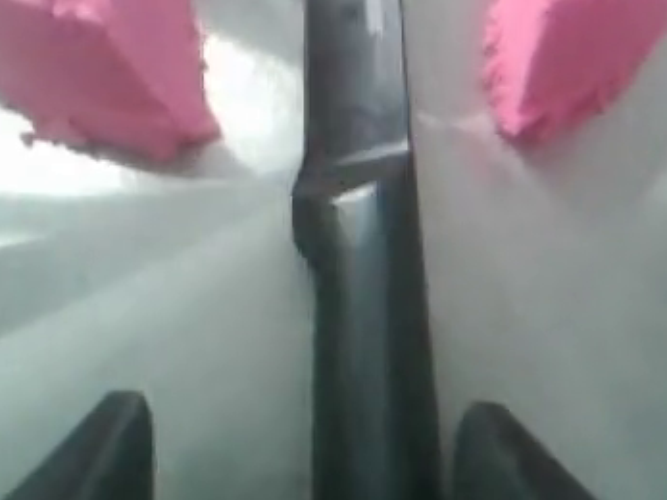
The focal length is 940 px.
the spot at pixel <35, 320> distance from lens (cm): 14.9
the spot at pixel <50, 399> observed depth (cm): 14.6
estimated depth of the spot at pixel <589, 197> (cm): 15.1
